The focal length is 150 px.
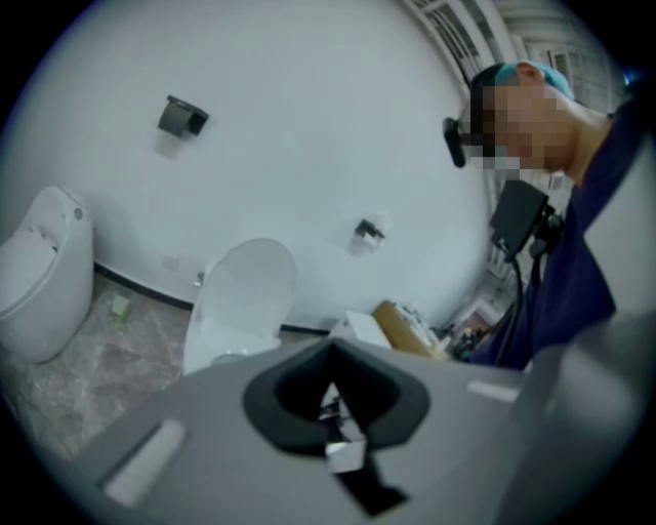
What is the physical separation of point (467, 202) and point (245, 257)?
6.613 ft

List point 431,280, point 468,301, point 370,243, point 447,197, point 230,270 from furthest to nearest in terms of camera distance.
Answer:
point 468,301
point 431,280
point 447,197
point 370,243
point 230,270

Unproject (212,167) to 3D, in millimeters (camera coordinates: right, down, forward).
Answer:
(-500, -409, 514)

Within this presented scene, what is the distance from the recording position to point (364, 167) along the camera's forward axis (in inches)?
29.75

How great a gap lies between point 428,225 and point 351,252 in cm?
77.8

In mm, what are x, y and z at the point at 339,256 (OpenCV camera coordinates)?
(76, -35, 1026)

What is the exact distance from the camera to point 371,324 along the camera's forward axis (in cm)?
121.7

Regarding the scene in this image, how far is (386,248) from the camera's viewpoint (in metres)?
1.145

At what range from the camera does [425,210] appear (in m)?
1.085

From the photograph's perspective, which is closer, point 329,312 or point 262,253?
point 262,253

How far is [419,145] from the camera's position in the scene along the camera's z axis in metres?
0.771

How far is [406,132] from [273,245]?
3.246ft

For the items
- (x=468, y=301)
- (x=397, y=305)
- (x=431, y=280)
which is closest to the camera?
(x=397, y=305)

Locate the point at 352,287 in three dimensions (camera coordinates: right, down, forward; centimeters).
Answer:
(19.2, 20.8, 123.7)

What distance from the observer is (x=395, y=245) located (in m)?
1.161

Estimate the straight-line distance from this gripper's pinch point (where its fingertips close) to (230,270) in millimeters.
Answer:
511

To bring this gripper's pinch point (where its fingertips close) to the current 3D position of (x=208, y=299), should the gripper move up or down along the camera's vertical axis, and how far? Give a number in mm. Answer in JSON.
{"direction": "down", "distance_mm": 84}

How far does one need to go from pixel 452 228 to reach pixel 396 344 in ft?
4.291

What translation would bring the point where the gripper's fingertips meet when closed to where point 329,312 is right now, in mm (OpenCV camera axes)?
(2, 384, 1196)

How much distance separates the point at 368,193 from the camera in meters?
0.848

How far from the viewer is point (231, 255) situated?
1.536ft

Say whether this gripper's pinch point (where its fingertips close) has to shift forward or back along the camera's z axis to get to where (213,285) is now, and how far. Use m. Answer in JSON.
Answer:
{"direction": "forward", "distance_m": 0.357}

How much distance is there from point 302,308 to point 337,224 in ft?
2.260

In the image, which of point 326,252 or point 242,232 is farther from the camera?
point 326,252

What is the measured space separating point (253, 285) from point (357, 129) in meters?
0.872

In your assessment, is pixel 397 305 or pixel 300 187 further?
pixel 397 305

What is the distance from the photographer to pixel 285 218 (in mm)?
765
